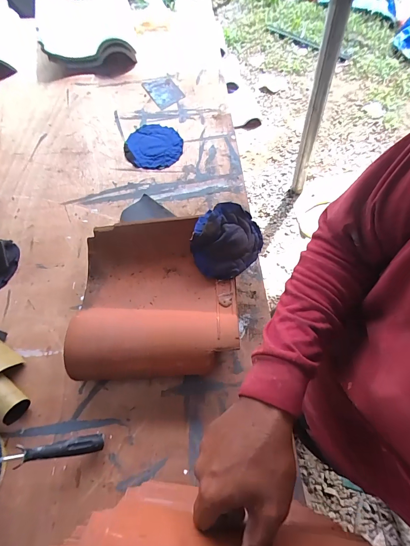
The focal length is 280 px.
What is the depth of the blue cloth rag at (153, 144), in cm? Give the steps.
Edge pixels: (123, 147), (183, 147)
Real size ≈ 17.5 cm
Size in the image = 183 − 123 = 60 px
Depth = focal length × real size ÷ size in the image = 280 × 17.5 ÷ 60 = 81.7 cm
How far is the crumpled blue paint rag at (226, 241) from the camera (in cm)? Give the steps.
Edge pixels: (226, 202), (226, 280)
Real size ≈ 16.0 cm
Size in the image = 280 − 202 = 78 px
Depth = focal length × real size ÷ size in the image = 280 × 16.0 ÷ 78 = 57.4 cm
